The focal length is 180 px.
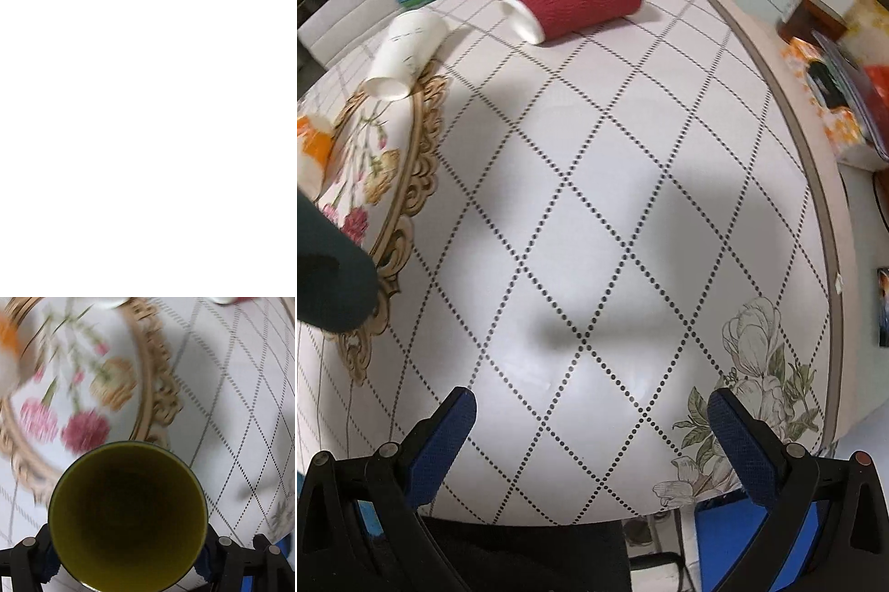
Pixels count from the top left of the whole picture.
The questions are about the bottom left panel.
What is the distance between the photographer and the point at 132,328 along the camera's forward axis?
161mm

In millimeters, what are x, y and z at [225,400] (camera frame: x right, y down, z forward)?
(89, -51, 190)

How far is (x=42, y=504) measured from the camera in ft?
0.529

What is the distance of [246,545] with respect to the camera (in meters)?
0.229

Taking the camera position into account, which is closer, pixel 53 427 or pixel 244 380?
pixel 53 427

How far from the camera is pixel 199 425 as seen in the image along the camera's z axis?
186 mm

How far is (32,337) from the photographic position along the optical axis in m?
0.139

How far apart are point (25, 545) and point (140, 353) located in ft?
0.587

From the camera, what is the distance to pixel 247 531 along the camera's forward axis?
0.224m

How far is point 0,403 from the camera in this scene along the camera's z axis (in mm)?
140

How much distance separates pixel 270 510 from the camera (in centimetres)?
23.0

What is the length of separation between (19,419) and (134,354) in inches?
5.21

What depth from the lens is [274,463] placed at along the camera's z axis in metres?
0.219

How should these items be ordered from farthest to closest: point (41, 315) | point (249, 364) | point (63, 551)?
point (249, 364) > point (41, 315) > point (63, 551)

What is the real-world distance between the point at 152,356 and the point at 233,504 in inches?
7.82

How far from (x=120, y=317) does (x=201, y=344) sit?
92mm

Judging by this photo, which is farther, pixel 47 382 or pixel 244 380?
pixel 244 380

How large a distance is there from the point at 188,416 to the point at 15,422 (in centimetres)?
17.7

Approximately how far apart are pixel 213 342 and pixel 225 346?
0.017m

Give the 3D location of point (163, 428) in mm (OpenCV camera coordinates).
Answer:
(15, -16, 179)

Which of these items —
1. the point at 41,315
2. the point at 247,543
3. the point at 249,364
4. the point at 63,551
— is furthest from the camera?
the point at 247,543

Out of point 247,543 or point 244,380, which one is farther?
point 247,543

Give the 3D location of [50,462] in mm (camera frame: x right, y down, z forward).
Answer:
(-94, 16, 159)
